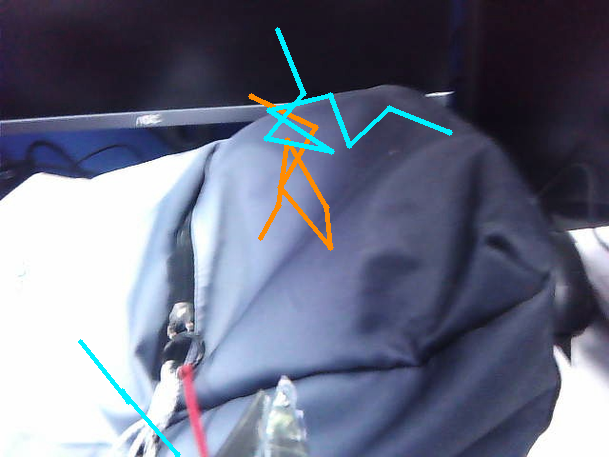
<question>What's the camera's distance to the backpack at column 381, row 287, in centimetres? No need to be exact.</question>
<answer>20 cm or so.</answer>
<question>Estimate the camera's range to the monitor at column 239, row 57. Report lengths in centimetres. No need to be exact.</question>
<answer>Its depth is about 42 cm.</answer>
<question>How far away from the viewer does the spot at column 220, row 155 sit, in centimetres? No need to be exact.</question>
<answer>Close to 33 cm.</answer>
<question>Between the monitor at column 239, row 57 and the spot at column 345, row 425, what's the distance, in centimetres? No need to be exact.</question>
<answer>They're about 36 cm apart.</answer>
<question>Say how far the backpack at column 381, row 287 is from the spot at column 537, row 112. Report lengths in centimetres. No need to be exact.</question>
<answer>31 cm</answer>
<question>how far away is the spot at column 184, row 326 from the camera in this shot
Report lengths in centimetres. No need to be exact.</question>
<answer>It's about 22 cm away.</answer>
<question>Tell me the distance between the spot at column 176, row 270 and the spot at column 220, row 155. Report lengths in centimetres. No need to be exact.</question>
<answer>Estimated: 12 cm.</answer>
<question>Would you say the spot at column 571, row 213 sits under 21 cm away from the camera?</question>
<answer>no</answer>
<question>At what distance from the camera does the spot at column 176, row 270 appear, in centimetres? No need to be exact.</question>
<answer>Roughly 24 cm from the viewpoint.</answer>
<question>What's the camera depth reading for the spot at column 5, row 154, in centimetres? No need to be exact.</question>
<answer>That's 57 cm.</answer>
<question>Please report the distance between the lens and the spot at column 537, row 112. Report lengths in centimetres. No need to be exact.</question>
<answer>It's roughly 41 cm from the lens.</answer>
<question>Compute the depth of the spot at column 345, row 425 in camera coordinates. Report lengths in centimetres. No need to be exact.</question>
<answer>Estimated at 18 cm.</answer>
